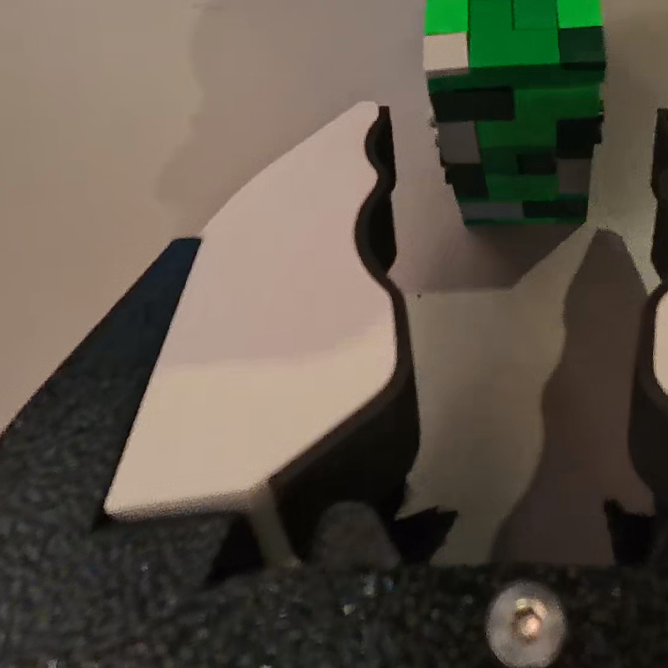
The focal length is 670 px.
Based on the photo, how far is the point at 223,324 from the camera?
0.087 metres

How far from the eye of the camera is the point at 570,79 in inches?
4.15

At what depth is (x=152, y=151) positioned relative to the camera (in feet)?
0.669

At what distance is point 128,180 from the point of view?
203mm

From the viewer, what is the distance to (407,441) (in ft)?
0.271

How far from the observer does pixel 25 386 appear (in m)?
0.191

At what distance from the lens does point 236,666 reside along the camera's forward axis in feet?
0.191

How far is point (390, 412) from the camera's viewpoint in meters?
0.076

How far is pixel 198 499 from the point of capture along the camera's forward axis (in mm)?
73
